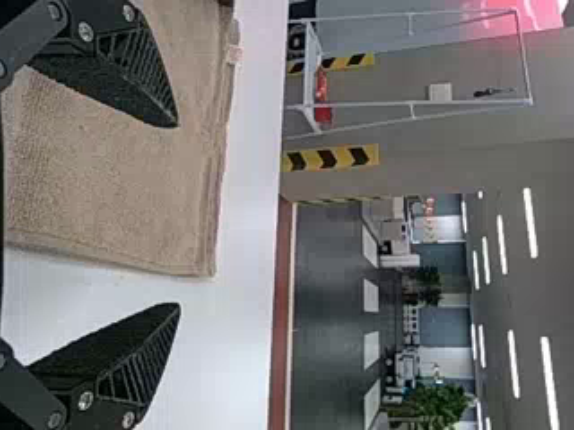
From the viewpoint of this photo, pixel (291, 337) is 3.13 meters away.
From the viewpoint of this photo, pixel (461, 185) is 2.52 meters away.
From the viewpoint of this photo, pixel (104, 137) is 0.29 meters away.
